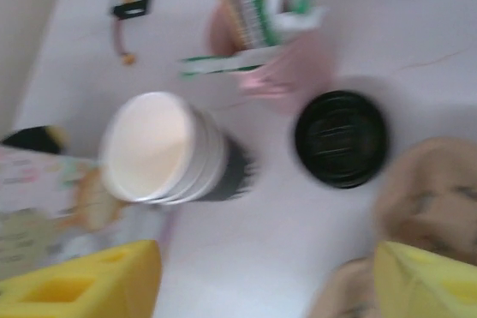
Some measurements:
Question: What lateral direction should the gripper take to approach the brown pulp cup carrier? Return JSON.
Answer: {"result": "right"}

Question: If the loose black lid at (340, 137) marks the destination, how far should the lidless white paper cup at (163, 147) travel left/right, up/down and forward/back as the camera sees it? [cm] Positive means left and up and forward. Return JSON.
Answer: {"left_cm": -15.7, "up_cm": 0.8, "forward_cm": 4.3}

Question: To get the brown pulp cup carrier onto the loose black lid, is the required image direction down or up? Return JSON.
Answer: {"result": "up"}

